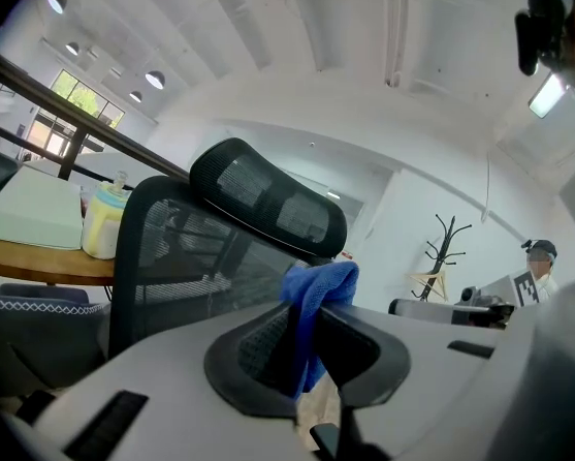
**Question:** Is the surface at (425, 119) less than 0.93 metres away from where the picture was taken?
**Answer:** No.

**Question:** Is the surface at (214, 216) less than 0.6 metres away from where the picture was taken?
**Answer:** Yes.

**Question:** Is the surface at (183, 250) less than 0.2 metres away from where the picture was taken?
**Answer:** No.

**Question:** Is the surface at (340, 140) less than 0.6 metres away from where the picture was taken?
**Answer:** No.

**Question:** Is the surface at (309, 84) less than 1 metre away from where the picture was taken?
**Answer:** No.

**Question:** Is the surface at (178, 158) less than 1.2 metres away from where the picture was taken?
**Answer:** No.

